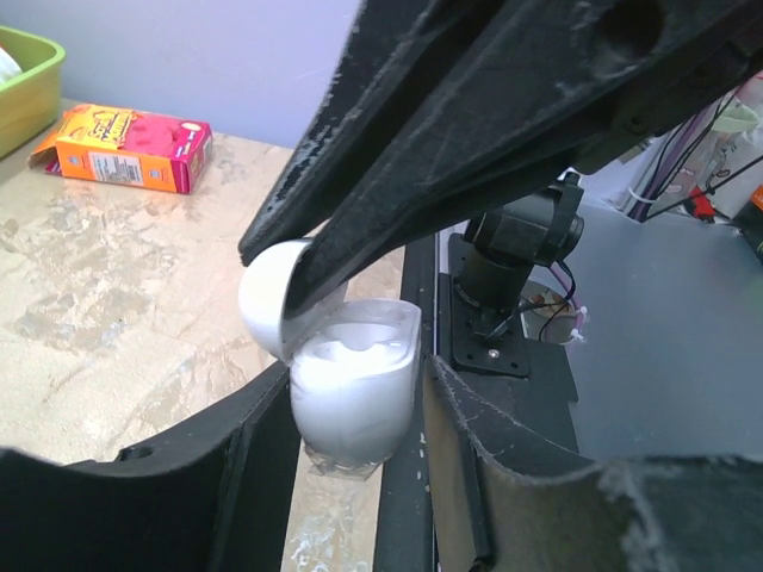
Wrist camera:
Check the distance from my fingertips to the white oval charging case near column 351, row 352.
[a] 117 millimeters
[b] 55 millimeters
[c] 26 millimeters
Answer:
b
